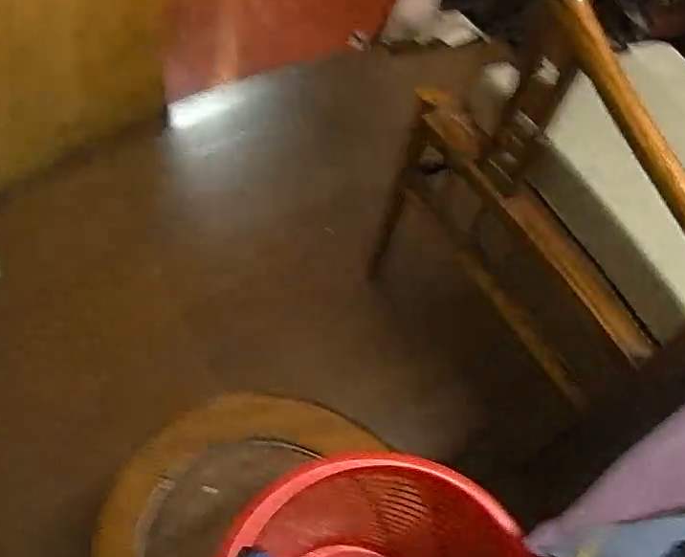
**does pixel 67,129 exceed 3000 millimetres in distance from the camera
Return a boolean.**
false

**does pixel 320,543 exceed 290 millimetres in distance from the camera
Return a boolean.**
true

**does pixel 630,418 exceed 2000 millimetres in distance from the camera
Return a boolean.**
false

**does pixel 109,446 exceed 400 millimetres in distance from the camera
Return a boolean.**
true

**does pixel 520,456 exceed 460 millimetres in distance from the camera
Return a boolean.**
true

